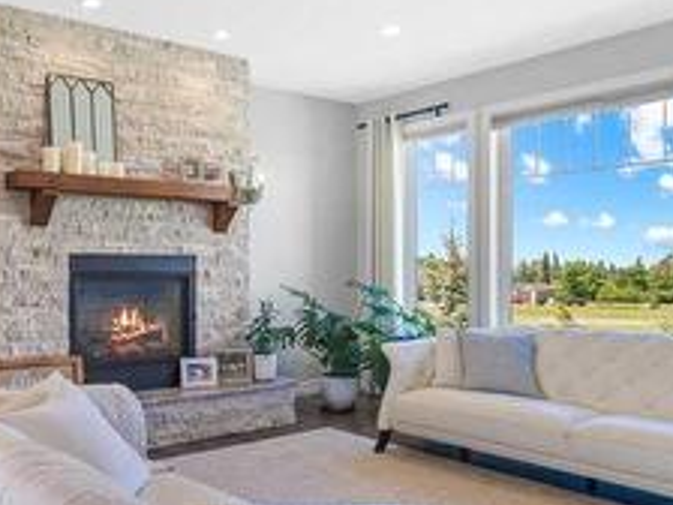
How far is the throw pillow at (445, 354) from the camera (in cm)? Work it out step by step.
Edge pixels: (448, 329), (447, 386)
Physical size: about 35.5 cm
Apparent size = sqrt((448 - 447)^2 + (386 - 329)^2) = 57 px
Focal length: about 720 px
Depth = focal length * physical size / apparent size = 720 * 35.5 / 57 = 448.4 cm
